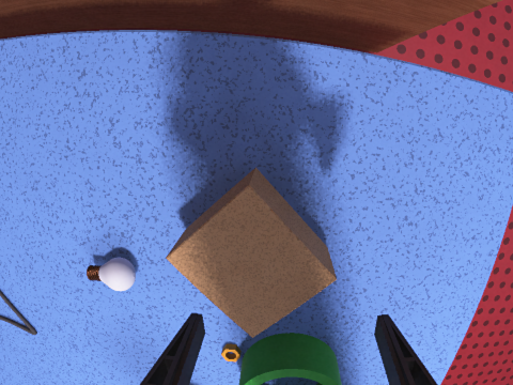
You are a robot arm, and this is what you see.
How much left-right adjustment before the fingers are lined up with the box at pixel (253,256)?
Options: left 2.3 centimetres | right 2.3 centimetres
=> left 2.3 centimetres
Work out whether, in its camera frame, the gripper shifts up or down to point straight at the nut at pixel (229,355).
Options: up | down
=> down
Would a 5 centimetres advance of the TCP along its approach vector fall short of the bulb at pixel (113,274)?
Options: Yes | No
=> Yes
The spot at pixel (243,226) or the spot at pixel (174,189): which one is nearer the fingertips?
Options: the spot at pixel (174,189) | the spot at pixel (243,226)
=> the spot at pixel (243,226)
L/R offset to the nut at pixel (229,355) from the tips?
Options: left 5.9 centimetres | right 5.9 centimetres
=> left 5.9 centimetres
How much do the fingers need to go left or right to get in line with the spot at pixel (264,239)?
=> Left 1.6 centimetres.
